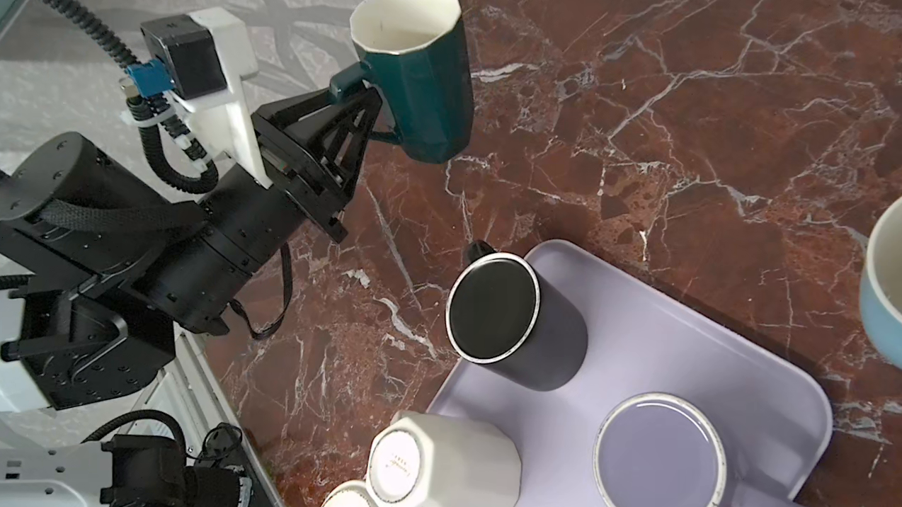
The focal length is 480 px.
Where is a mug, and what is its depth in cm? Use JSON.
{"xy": [427, 115], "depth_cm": 37.8}
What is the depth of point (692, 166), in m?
0.412
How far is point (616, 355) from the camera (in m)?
0.391
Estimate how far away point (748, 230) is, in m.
0.372
